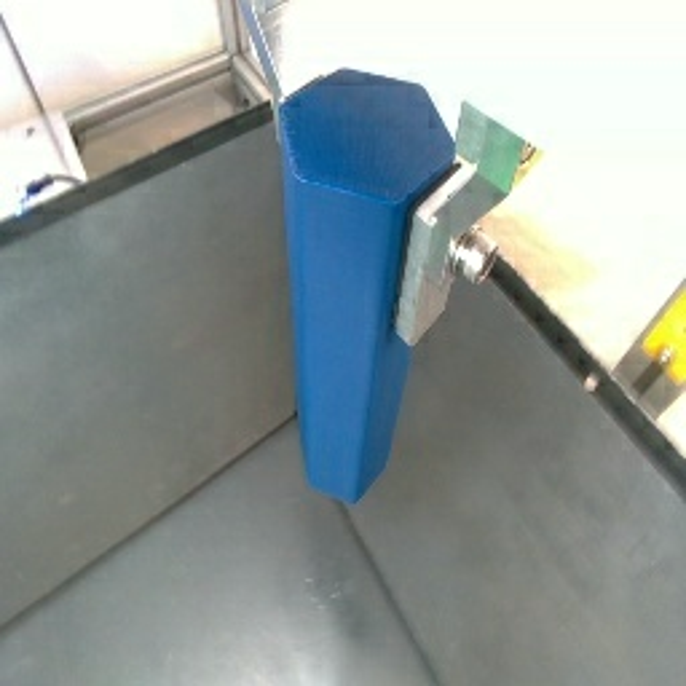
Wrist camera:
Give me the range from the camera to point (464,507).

326 mm

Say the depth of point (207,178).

372 mm

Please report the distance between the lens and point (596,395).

292 mm

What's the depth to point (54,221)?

332 mm

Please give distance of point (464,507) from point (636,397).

130 mm

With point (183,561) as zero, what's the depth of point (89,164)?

330 mm

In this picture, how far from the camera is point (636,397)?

276 mm

